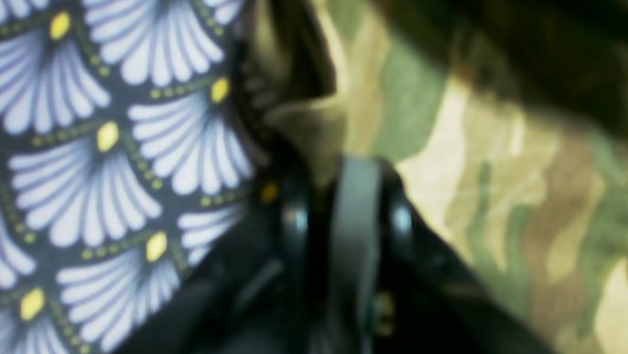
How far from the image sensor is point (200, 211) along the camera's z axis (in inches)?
4.61

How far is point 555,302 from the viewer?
11.4cm

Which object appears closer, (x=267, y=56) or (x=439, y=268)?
(x=439, y=268)

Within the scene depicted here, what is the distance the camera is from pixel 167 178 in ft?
0.385

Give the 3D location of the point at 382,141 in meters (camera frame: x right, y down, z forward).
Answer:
(0.016, -0.008, 0.118)

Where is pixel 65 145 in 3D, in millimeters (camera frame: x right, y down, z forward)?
(-56, -7, 116)

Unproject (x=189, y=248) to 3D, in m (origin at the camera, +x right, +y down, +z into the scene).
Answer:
(-0.029, 0.017, 0.115)

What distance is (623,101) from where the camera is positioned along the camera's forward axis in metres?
0.122

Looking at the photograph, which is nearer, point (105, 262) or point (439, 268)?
point (439, 268)

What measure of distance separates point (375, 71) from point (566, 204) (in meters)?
0.057

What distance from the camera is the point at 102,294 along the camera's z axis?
11.2 centimetres

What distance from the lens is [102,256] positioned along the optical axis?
0.371 feet

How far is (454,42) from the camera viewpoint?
125 mm

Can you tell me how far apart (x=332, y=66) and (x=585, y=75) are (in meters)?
0.065

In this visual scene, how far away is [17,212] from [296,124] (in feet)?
0.214

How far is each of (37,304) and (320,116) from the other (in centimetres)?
7.5

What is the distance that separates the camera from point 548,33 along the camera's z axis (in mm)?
123

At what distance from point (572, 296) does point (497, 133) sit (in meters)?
0.043

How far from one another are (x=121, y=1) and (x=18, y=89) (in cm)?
3.1

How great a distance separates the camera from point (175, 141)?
0.390 feet

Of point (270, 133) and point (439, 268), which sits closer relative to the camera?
point (439, 268)
